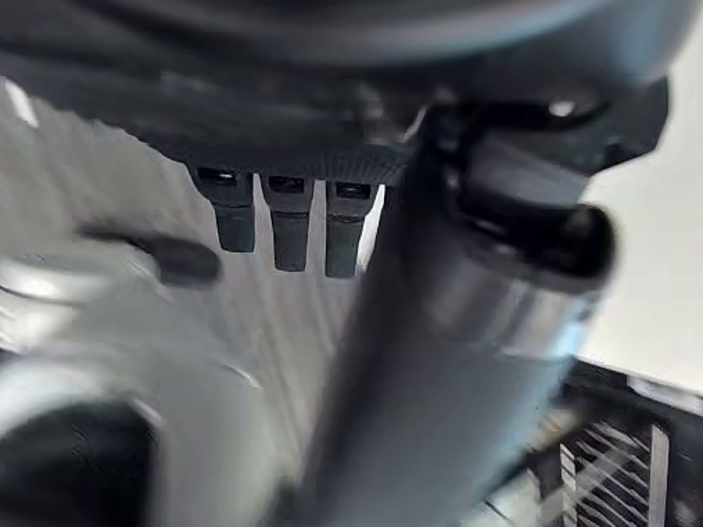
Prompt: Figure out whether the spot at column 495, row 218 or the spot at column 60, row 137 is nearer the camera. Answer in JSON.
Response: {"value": "spot at column 495, row 218"}

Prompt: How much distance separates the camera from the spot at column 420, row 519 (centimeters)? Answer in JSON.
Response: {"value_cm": 7.5}

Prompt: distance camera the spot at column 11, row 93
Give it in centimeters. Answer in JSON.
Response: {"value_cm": 55.5}

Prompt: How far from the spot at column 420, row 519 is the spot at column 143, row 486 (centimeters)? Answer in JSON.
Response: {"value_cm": 12.4}

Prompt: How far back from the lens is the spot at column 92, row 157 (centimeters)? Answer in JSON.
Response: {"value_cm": 59.6}

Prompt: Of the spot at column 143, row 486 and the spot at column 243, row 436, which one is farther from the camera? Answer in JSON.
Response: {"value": "spot at column 243, row 436"}

